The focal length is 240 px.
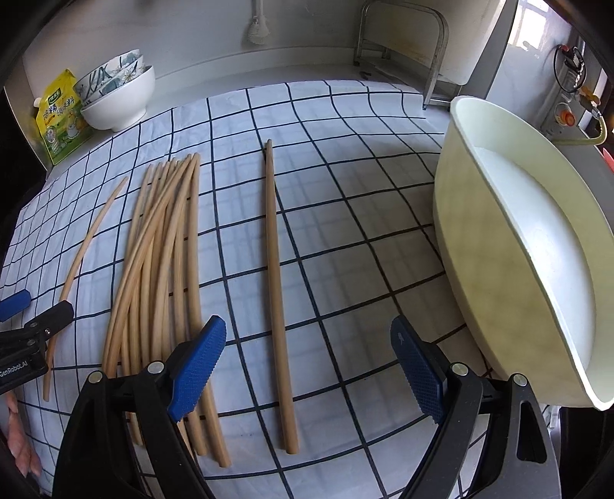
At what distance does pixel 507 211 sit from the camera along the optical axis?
0.218ft

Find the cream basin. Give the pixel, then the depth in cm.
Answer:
(499, 246), 7.5 cm

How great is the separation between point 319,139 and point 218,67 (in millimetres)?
304

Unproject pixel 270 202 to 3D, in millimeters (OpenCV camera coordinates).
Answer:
(-27, -43, 163)

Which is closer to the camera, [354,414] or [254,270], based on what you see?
[354,414]

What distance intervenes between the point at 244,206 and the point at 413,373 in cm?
14.9

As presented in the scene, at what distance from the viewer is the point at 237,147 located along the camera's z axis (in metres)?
0.196

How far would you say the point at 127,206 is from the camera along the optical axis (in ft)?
0.540

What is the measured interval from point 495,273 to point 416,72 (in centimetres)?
37.8

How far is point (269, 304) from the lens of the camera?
13.2 cm

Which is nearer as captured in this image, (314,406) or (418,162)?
(314,406)

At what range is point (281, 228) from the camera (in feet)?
0.513

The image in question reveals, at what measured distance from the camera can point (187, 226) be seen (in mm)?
155

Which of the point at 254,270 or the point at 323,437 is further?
the point at 254,270

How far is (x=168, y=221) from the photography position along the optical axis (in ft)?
0.495

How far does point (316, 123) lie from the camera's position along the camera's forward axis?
21.8 centimetres

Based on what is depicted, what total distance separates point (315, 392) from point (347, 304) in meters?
0.053

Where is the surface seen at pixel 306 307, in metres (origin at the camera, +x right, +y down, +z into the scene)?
(-0.001, 0.026, 0.133)
